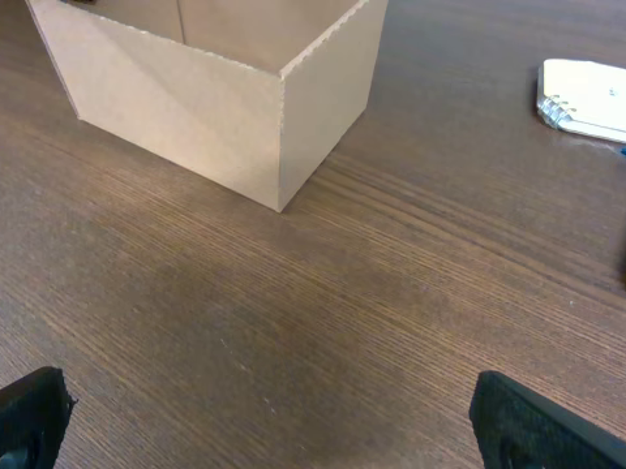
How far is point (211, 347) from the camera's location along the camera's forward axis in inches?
8.67

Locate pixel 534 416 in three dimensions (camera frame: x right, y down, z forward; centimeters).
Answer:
(3.8, 3.2, 7.7)

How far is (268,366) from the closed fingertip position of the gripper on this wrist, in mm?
126

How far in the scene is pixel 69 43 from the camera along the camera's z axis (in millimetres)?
258

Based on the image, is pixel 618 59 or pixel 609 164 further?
pixel 618 59

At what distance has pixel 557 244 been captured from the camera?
0.889 feet

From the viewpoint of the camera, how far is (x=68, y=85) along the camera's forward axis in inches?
11.76

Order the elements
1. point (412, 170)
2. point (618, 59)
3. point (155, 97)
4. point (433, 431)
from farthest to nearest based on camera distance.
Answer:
point (618, 59)
point (412, 170)
point (155, 97)
point (433, 431)

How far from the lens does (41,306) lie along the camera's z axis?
0.231 meters

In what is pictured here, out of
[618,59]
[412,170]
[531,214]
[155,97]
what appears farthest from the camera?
[618,59]

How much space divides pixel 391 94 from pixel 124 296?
270mm

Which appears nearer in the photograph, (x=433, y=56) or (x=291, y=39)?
(x=291, y=39)

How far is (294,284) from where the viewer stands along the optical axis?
0.809ft

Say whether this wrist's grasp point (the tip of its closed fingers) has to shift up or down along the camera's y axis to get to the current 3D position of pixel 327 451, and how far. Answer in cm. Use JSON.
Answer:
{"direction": "down", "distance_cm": 6.4}

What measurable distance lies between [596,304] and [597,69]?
0.736 feet

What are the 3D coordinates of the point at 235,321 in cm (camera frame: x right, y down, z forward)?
(-4.3, 4.8, 23.1)

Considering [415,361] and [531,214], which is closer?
[415,361]

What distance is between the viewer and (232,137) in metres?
0.243

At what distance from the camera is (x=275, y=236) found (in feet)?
0.879

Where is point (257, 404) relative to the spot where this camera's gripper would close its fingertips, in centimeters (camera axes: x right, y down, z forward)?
(-1.7, 4.8, 10.9)

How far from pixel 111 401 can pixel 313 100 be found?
19.1 centimetres

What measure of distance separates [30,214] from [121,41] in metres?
0.137

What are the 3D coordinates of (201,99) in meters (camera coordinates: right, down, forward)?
(-0.063, -0.076, 0.232)

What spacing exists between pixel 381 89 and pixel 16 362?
0.334 m

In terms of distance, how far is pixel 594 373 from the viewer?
0.724ft

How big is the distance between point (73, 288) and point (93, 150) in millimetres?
129

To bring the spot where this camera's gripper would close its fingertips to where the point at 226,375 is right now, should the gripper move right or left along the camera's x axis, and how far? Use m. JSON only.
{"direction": "left", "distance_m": 0.034}
